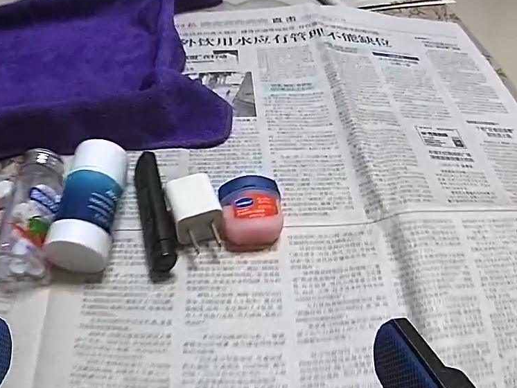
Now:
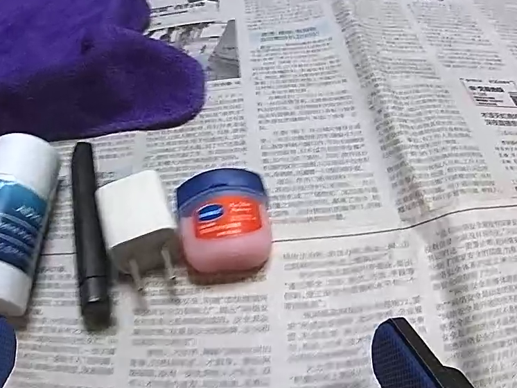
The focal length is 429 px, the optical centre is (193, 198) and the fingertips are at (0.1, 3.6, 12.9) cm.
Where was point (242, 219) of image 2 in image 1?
[265, 207]
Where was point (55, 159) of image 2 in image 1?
[126, 161]
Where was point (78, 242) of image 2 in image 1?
[149, 219]
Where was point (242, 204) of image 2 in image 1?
[265, 198]
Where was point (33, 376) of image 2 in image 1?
[109, 314]
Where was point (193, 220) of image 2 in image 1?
[232, 207]
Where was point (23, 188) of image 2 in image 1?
[109, 178]
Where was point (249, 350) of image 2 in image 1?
[268, 293]
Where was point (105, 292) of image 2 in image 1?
[173, 250]
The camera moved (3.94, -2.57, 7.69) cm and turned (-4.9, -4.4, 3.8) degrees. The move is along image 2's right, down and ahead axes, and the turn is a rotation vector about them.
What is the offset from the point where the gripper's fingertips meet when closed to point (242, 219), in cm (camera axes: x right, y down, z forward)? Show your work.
In image 1: (265, 207)
Lens distortion: small
With the camera's turn undone = (265, 207) rotated by (4.9, 4.4, -3.8) degrees = (299, 164)
Parallax in x = 299 - 242 = 57 px
Pixels from centre = 299 - 193 = 106 px
Depth = (focal length * move right - pixels from centre * move ahead) / parallax = (429 * 3.94 - 106 * 7.69) / 57 = (1690.26 - 815.14) / 57 = 875.12 / 57 = 15.4 cm
Right of the camera = (x - centre x) * depth / focal length = (242 - 193) * 15.4 / 429 = 1.8 cm
Down from the camera = (y - centre y) * depth / focal length = (219 - 198) * 15.4 / 429 = 0.8 cm
Offset = (right, down, depth) - fingertips = (1.8, 0.8, 15.4) - (0.1, 3.6, 12.9) = (1.7, -2.8, 2.5) cm
Between the fingers? no
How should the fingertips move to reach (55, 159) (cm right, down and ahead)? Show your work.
In image 1: (126, 161)
Lens distortion: small
With the camera's turn undone = (126, 161) rotated by (4.9, 4.4, -3.8) degrees = (155, 128)
Parallax in x = 155 - 55 = 100 px
Pixels from centre = 155 - 193 = -38 px
Depth = (focal length * move right - pixels from centre * move ahead) / parallax = (429 * 3.94 - (-38) * 7.69) / 100 = (1690.26 - (-292.22)) / 100 = 1982.48 / 100 = 19.8 cm
Right of the camera ~ -6.7 cm
Down from the camera ~ -1.9 cm
Offset = (right, down, depth) - fingertips = (-6.7, -1.9, 19.8) - (0.1, 3.6, 12.9) = (-6.8, -5.5, 6.9) cm
Between the fingers? no
